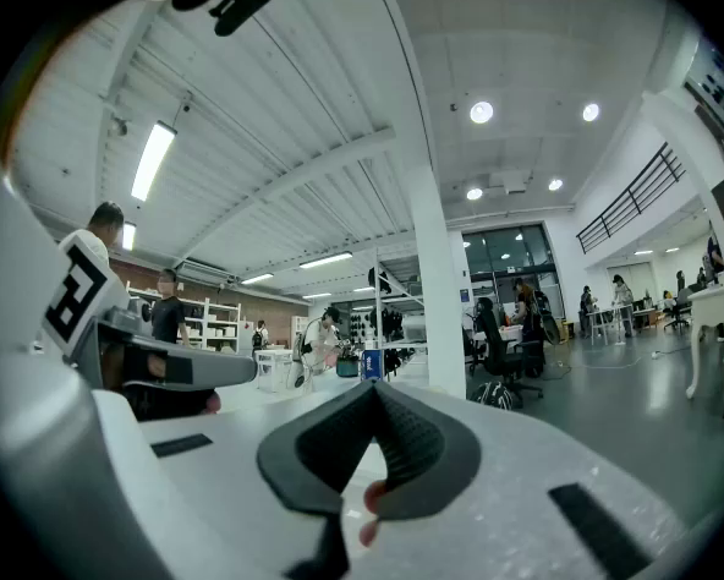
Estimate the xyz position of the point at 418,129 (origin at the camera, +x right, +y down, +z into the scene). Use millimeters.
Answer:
(465, -1383, 1241)

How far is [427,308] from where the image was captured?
1317 mm

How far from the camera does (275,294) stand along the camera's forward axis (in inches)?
242.83

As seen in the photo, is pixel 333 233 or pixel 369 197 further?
pixel 333 233

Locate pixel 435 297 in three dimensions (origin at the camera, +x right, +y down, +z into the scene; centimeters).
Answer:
(54.7, 5.9, 130.1)

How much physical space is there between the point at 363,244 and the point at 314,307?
416.1 cm

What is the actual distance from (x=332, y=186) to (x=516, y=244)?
6931mm

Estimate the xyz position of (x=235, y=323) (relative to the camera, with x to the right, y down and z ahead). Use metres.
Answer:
(-3.821, 1.002, 4.977)

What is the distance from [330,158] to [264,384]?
172.20 inches

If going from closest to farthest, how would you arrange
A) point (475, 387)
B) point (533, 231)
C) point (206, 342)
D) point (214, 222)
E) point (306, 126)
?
1. point (306, 126)
2. point (475, 387)
3. point (214, 222)
4. point (206, 342)
5. point (533, 231)

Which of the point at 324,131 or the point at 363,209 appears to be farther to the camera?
the point at 363,209

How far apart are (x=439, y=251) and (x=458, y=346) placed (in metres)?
0.731

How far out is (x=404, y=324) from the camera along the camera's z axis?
66.78 inches

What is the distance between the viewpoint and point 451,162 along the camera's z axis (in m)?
4.482

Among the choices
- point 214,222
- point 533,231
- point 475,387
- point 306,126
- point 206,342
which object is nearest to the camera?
point 306,126

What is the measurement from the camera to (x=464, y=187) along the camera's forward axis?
211.20 inches

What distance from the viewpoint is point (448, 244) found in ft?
4.359

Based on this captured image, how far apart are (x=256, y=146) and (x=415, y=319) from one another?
2372mm

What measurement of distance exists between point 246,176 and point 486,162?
6168mm

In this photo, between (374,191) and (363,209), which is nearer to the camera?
(374,191)

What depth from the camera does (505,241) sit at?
5.660m

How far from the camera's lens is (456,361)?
114.4cm

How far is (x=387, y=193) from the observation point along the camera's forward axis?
2.324 metres
